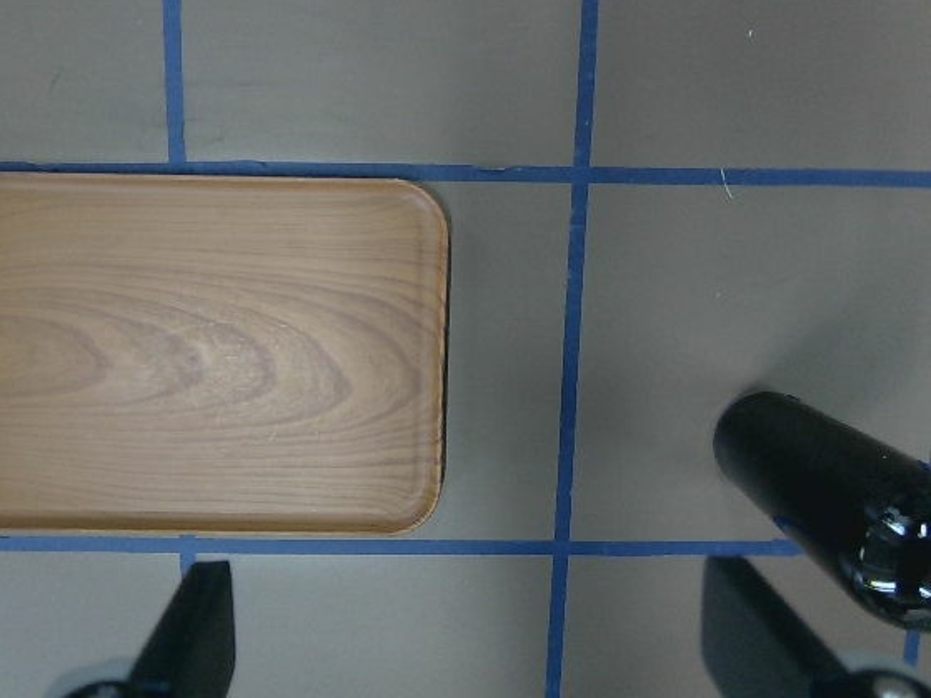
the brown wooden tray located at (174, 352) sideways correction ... 157 millimetres to the left.
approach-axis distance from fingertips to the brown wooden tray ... 319 millimetres.
